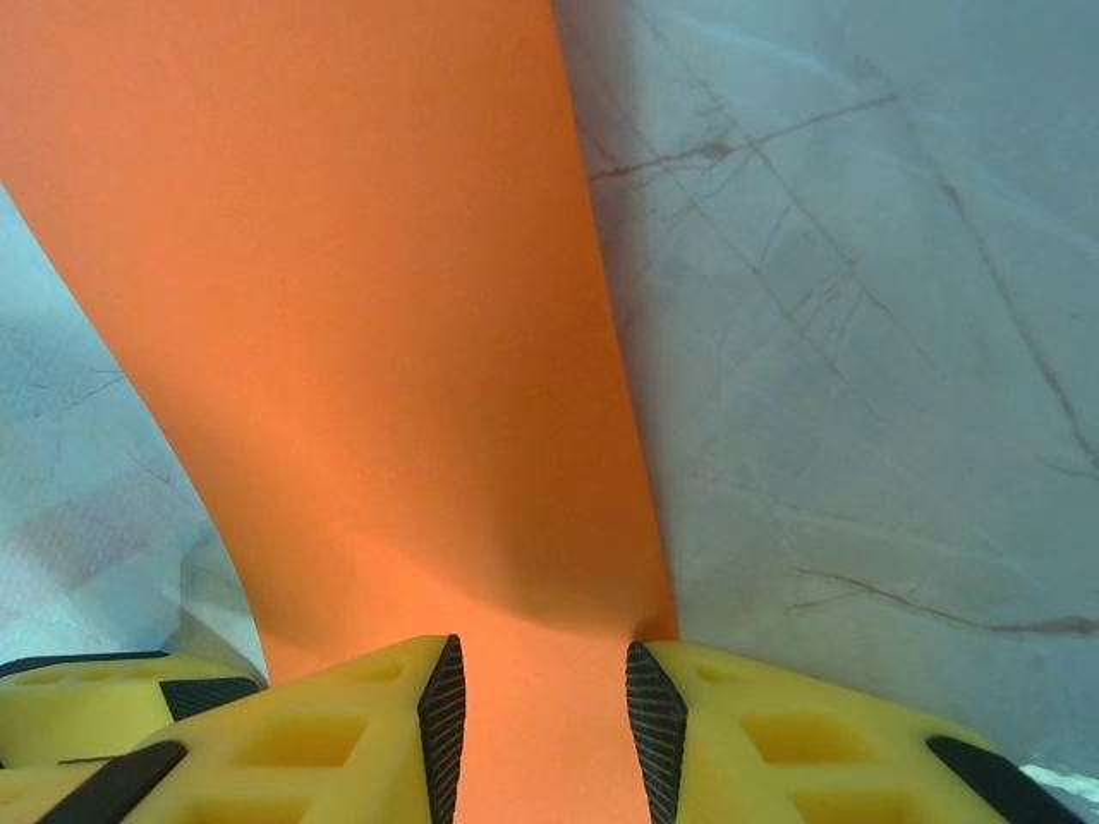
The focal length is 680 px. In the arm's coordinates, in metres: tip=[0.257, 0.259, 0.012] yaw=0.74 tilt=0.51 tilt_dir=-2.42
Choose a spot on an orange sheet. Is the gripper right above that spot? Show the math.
Orange sheet: pixel (311, 210)
Going straight down, the gripper lands at: (571, 642)
Offset right in the image ≈ -0.037 m
Offset up in the image ≈ 0.058 m
Image right, in the arm's axes = (cos(yaw), sin(yaw)) = (cos(0.74), sin(0.74)) = (0.738, 0.674)
Image up, in the arm's axes = (-sin(yaw), cos(yaw)) = (-0.674, 0.738)
Move = offset right * image right + offset up * image up = -0.037 * (0.738, 0.674) + 0.058 * (-0.674, 0.738) = (-0.066, 0.018) m
Target = tip + move = (0.257, 0.259) + (-0.066, 0.018) = (0.191, 0.277) m
Distance to move = sqrt((-0.066)^2 + 0.018^2) = 0.068 m
Lined up (within 0.02 m)? 0.068 >= 0.02, so no
